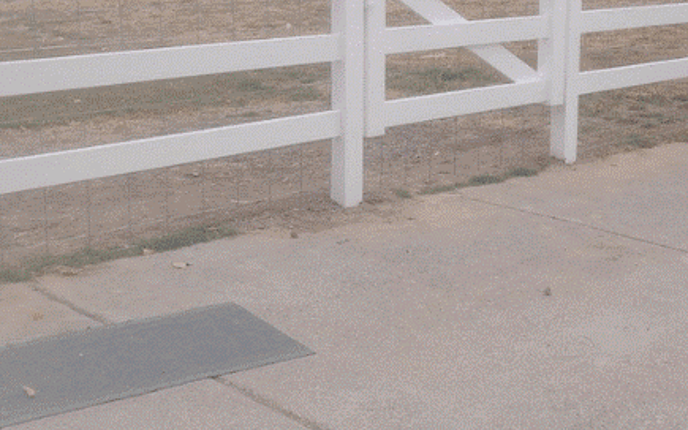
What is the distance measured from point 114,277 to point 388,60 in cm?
876

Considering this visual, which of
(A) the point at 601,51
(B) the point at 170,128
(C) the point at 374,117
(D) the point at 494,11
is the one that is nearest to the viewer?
(C) the point at 374,117

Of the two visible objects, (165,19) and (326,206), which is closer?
(326,206)

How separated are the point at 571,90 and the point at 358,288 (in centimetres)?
330

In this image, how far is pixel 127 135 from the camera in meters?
10.1

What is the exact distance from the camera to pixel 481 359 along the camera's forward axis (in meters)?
4.97

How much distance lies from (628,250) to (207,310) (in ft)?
7.61

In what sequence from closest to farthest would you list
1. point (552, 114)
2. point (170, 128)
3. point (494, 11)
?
point (552, 114)
point (170, 128)
point (494, 11)

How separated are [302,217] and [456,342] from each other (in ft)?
7.12

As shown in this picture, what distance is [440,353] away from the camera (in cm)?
504

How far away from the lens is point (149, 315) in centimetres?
544

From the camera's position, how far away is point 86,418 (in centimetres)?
437

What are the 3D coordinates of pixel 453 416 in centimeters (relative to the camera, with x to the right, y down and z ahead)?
(39, 71, 442)

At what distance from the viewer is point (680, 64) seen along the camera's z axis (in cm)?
943

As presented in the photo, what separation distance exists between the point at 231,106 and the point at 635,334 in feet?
21.5

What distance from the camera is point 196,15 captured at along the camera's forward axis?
17.7 meters

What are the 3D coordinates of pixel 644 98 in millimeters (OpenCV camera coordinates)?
(2914, -1128, 12038)

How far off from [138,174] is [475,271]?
332 centimetres

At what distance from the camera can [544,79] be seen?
8.48 meters

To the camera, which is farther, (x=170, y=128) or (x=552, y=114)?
(x=170, y=128)

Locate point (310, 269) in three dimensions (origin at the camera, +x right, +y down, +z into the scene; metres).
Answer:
(-0.16, 0.27, 6.16)

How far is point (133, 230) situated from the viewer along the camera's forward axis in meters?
6.90

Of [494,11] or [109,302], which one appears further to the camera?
[494,11]
